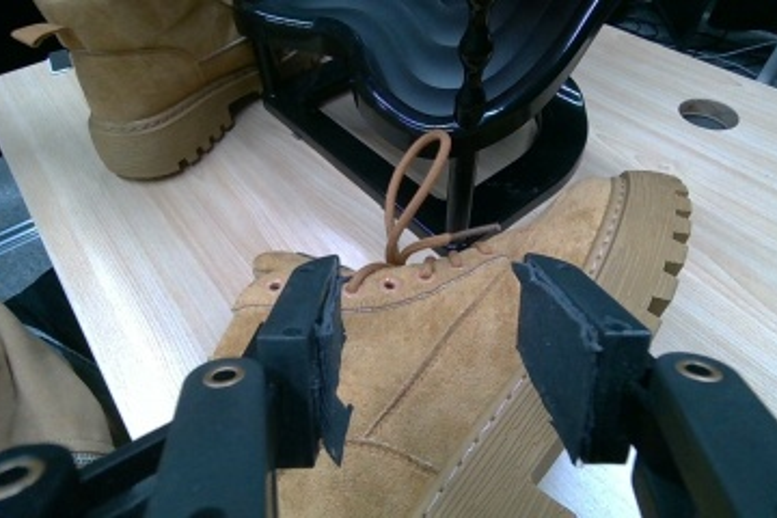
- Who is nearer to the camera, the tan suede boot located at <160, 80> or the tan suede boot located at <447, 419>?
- the tan suede boot located at <447, 419>
